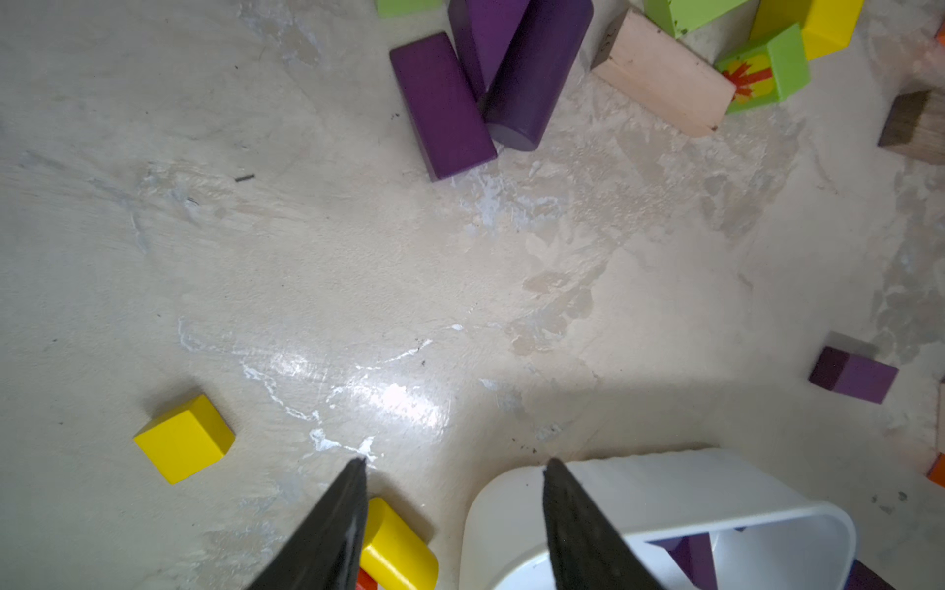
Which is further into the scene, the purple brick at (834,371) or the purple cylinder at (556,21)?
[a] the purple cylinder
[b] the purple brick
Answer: [b]
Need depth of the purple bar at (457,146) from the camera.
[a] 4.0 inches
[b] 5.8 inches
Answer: [b]
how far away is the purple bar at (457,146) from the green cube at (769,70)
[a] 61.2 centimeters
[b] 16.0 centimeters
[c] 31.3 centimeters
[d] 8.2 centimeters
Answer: [b]
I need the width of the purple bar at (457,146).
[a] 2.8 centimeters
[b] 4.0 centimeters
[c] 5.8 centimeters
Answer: [a]
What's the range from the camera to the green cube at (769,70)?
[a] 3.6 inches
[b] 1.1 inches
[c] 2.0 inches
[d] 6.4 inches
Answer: [d]
